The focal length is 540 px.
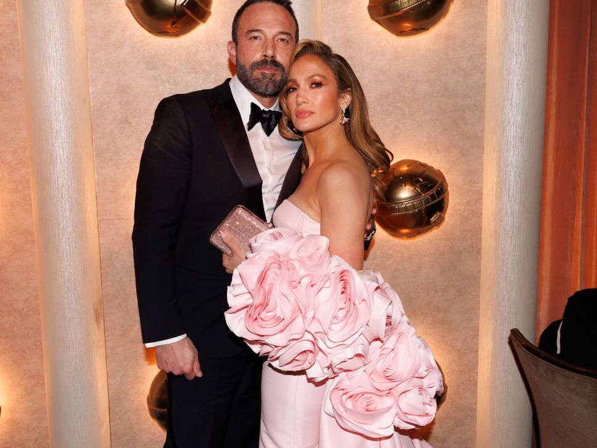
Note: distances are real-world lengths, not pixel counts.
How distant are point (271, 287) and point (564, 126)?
7.88 feet

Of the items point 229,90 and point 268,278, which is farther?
point 229,90

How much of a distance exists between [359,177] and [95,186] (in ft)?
5.07

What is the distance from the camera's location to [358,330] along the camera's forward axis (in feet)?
5.13

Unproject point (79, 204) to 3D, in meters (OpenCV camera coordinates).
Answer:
(-1.05, -0.09, 2.57)

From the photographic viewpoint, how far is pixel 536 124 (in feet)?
9.44

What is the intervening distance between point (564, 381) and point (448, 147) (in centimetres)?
139

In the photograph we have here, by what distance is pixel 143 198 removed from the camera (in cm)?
203

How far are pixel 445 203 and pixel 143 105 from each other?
64.3 inches

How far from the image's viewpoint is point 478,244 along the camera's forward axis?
10.5ft

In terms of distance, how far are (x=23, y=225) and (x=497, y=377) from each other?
266 cm

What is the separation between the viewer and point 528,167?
9.51 ft

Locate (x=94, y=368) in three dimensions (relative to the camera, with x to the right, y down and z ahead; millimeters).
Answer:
(-1018, 720, 2684)

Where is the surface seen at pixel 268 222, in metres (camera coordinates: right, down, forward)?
(-0.12, -0.01, 2.19)

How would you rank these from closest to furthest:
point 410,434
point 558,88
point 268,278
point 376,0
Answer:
1. point 268,278
2. point 410,434
3. point 376,0
4. point 558,88

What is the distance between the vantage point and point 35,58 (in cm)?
247

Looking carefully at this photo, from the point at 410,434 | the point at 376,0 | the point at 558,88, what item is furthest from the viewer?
the point at 558,88

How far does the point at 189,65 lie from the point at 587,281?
2.64 m

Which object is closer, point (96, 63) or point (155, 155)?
point (155, 155)

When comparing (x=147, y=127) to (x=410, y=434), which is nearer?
(x=410, y=434)

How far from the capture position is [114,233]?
2.88 m

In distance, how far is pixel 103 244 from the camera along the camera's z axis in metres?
2.88

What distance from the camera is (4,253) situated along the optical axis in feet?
9.05
